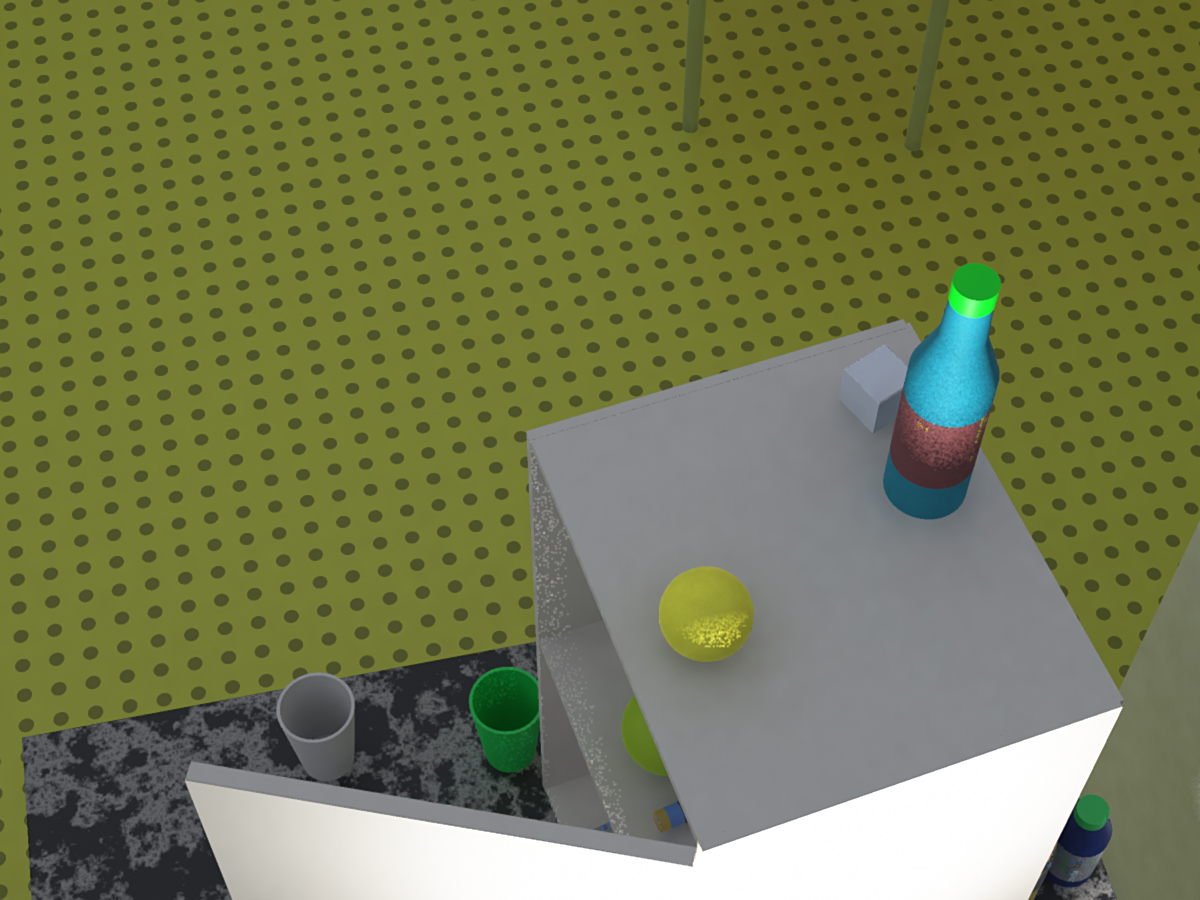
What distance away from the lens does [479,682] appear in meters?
1.914

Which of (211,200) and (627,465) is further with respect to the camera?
(211,200)

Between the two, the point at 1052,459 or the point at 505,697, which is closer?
the point at 505,697

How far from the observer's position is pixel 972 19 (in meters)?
3.581

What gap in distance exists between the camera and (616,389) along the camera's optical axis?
123.05 inches

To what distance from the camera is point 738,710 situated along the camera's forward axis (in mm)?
1335

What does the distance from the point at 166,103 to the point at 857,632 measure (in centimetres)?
239.7

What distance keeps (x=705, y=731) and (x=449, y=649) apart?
1572mm

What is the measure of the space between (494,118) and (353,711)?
175.2 cm

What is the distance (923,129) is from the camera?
11.052 ft

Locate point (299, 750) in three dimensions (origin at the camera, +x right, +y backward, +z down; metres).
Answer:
(-0.286, -1.908, 0.286)

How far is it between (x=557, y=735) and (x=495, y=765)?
12.7 centimetres

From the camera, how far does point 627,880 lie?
1312 millimetres

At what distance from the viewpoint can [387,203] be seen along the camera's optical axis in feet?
10.942

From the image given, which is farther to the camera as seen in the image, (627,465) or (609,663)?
(609,663)

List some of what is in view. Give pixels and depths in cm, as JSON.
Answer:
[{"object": "cup", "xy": [506, 711], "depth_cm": 197.9}, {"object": "ball", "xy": [706, 614], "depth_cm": 130.7}]

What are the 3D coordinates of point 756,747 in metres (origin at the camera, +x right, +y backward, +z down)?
(0.103, -1.320, 0.196)

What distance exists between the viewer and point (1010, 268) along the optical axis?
326.4 cm
